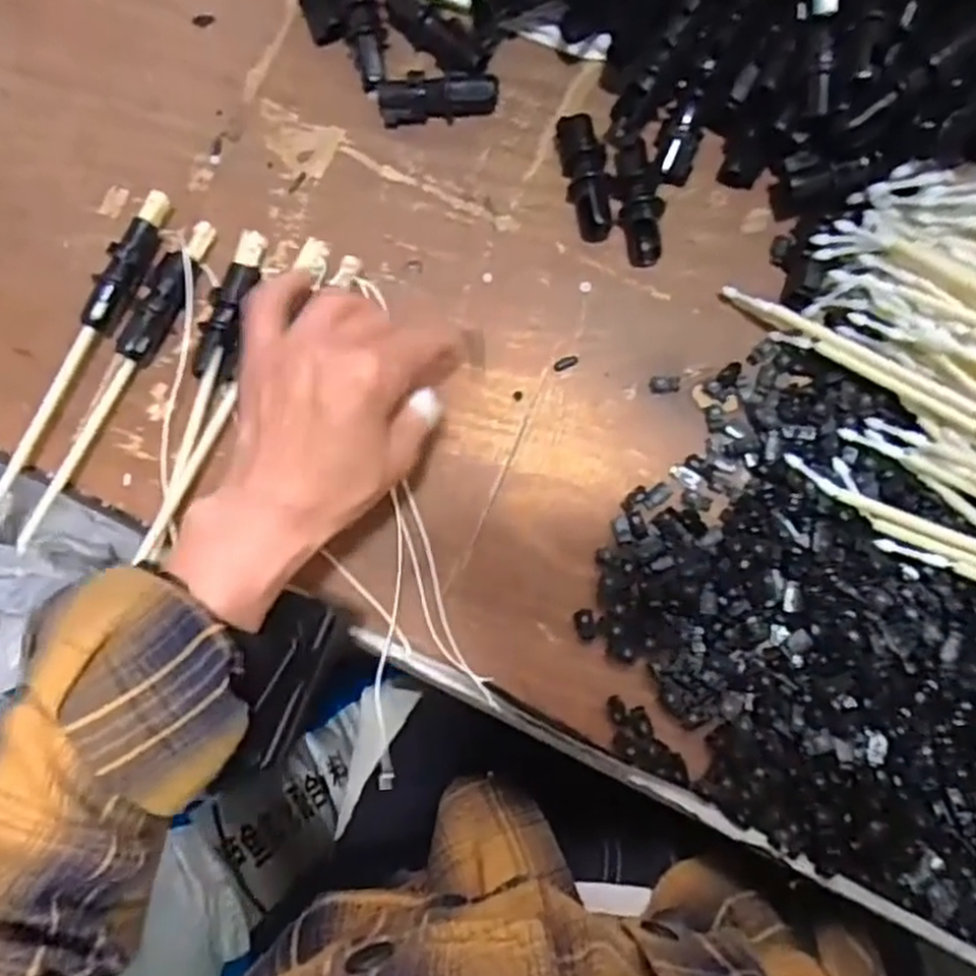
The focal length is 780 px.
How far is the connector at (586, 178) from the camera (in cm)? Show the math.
Edge pixels: (572, 114), (601, 241)
True size ≈ 7.1 cm
Apparent size = √((601 − 572)² + (241 − 114)²) = 130 px
Distance = focal length × true size ÷ apparent size = 780 × 7.1 ÷ 130 = 42.6 cm
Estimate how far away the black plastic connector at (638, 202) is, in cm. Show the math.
Edge pixels: (633, 140), (647, 267)
True size ≈ 6.9 cm
Apparent size = √((647 − 633)² + (267 − 140)²) = 128 px
Distance = focal length × true size ÷ apparent size = 780 × 6.9 ÷ 128 = 42.0 cm
